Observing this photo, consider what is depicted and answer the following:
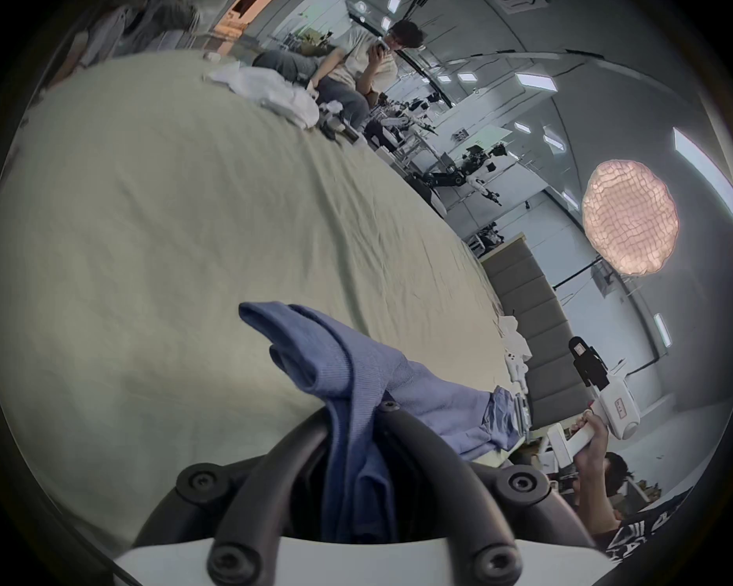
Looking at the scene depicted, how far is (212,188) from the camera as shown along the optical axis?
19.9 centimetres

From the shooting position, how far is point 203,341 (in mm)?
139

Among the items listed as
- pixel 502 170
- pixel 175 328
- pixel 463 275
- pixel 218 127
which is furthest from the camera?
pixel 502 170

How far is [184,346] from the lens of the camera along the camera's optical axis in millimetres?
126

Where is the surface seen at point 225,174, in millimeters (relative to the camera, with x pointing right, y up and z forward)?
(-178, 152, 220)

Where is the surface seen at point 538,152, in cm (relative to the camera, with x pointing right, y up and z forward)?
(613.5, 502.7, 531.7)

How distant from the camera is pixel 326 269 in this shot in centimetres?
27.8

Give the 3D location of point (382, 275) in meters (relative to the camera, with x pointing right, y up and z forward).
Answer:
(0.027, 0.029, 0.373)

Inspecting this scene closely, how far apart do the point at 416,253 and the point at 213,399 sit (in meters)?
0.517

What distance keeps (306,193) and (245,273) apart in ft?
0.635

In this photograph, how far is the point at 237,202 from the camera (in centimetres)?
21.9

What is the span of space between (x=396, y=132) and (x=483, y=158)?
2114 mm

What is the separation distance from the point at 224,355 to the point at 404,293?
1.039 feet

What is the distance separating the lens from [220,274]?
0.172 metres

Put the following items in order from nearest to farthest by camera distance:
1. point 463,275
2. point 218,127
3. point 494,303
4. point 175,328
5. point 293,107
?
point 175,328 → point 218,127 → point 293,107 → point 463,275 → point 494,303

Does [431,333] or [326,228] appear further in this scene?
[431,333]

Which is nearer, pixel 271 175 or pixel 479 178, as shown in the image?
pixel 271 175

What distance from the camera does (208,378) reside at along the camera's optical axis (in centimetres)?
12.9

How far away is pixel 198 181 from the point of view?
7.35 inches

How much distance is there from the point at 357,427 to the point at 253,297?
157 millimetres

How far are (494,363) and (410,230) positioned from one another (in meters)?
0.520

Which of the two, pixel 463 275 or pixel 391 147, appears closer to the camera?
pixel 463 275

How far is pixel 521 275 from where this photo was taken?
3.807ft
